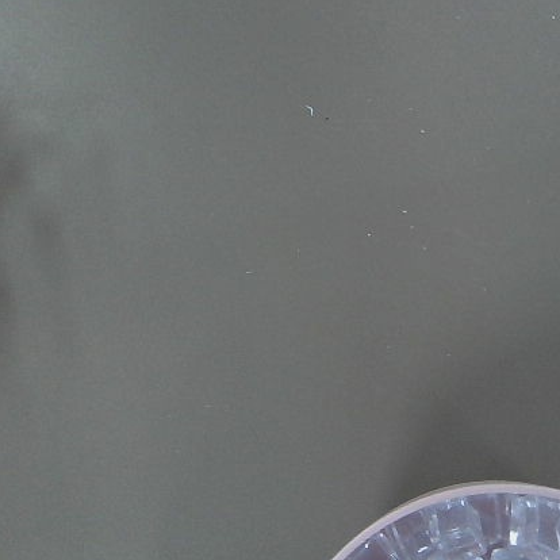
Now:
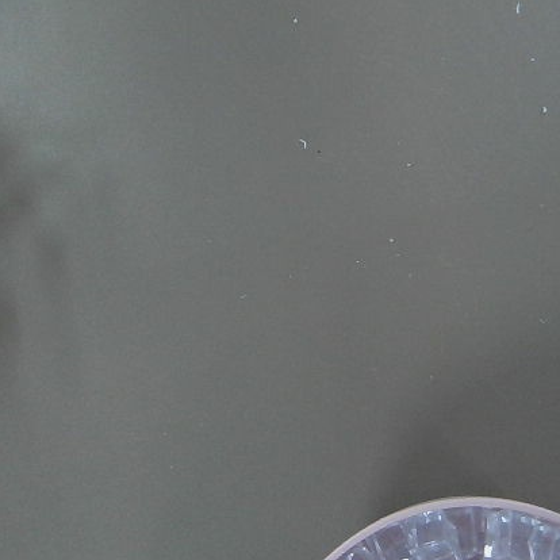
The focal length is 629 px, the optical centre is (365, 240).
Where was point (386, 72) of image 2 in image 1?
[397, 32]
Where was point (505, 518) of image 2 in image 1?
[530, 503]
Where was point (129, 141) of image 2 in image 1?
[125, 109]
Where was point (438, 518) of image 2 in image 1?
[461, 504]
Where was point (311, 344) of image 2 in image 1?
[321, 321]
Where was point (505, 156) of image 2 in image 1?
[525, 120]
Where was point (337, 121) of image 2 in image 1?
[346, 85]
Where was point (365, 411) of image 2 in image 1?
[379, 392]
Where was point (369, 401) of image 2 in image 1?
[383, 380]
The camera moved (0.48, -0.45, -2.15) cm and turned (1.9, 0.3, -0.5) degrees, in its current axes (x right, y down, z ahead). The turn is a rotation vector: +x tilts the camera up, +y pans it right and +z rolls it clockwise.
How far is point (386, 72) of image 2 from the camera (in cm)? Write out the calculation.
Same point in image 1: (397, 32)
Lens distortion: small
Without the rotation = (397, 32) rotated by (-1.9, -0.3, 0.5) degrees = (395, 55)
Disparity in y = 55 - 72 = -17 px
Pixels from centre = 55 - 240 = -185 px
Depth = (focal length * move down - pixels from centre * move ahead) / disparity = (629 * (-0.45) - (-185) * (-2.15)) / (-17) = (-283.05 - 397.75) / (-17) = -680.8 / (-17) = 40.0 cm
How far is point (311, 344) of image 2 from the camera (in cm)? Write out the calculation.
Same point in image 1: (321, 321)
Lens distortion: small
Without the rotation = (321, 321) rotated by (-1.9, -0.3, 0.5) degrees = (317, 342)
Disparity in x = 317 - 311 = 6 px, too small to triangulate
Estimated depth ≈ 38.4 cm
